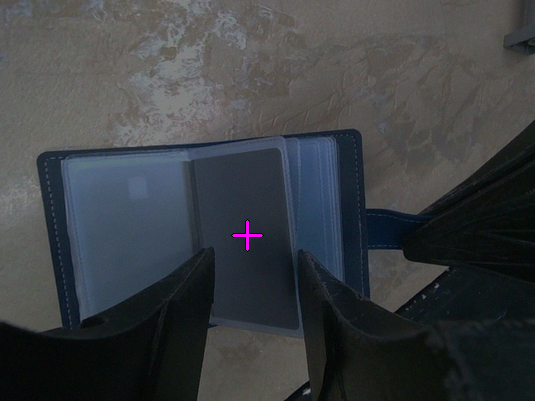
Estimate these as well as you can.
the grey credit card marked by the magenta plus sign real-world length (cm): 8.2
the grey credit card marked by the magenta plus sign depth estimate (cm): 15.5
